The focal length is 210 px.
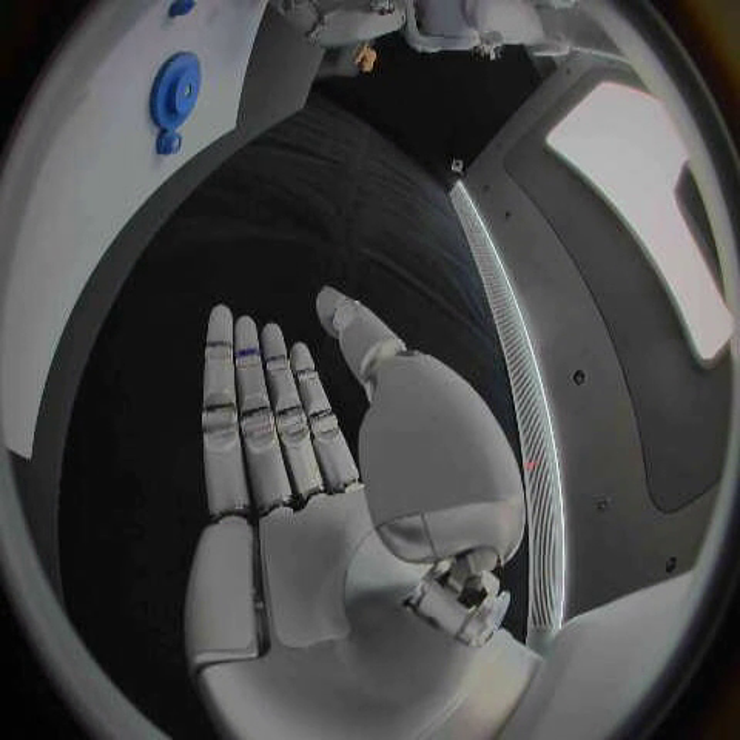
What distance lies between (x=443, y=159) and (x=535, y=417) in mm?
2828

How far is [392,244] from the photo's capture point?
1162 mm

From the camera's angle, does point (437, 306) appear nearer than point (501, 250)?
Yes

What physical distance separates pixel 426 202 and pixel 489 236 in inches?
29.31

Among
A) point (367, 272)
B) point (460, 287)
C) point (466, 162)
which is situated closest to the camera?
point (367, 272)

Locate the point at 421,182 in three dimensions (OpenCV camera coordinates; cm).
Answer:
(68.1, -177.1, 203.0)

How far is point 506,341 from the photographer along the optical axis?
4.908 feet

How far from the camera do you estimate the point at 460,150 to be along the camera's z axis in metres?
2.039

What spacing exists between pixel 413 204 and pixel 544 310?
131.4cm

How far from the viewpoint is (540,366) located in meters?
1.190

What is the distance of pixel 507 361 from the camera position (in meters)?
1.448

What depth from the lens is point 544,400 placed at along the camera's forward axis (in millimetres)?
1127

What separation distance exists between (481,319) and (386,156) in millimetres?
1677

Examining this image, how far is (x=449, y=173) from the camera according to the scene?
2358 mm

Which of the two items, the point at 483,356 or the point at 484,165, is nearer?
the point at 483,356

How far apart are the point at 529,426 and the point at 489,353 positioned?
1.687 ft

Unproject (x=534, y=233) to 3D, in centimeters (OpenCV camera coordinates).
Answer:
(146.9, -94.0, 128.9)

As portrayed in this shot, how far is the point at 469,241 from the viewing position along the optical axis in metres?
2.130

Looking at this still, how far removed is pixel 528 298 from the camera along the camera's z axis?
4.422 feet

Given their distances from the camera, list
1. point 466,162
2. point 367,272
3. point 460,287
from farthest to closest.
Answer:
point 466,162
point 460,287
point 367,272

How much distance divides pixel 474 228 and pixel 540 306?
1.266 m

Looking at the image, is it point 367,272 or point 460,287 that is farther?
point 460,287

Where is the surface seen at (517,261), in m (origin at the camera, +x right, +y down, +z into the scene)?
(1.375, -0.778, 1.472)
